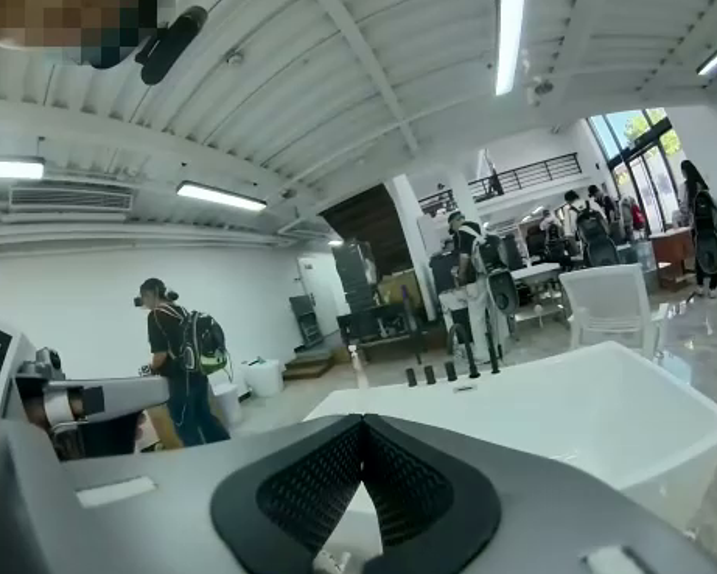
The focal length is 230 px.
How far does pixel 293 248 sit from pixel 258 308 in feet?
6.012

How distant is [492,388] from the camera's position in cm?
83.3

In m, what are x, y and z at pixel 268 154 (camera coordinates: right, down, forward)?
(-1.013, -1.486, 2.376)

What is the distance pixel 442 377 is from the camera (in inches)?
88.30

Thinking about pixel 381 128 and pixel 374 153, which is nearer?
pixel 381 128

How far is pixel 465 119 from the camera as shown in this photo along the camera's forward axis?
2480 millimetres

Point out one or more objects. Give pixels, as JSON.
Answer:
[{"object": "tub", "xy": [601, 394]}]

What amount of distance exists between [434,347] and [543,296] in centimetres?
182.1

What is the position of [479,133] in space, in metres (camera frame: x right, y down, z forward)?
(1.580, -2.065, 2.594)

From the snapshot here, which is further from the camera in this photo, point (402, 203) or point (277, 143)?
point (402, 203)

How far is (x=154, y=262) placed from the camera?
2540mm

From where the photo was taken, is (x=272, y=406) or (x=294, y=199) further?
(x=294, y=199)

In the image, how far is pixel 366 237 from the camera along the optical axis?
4518 millimetres

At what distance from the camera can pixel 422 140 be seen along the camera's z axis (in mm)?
2863

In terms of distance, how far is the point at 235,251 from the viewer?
3.811 m

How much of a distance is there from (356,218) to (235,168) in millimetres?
2448

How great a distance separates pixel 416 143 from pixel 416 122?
275 millimetres

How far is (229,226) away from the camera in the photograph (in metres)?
3.666
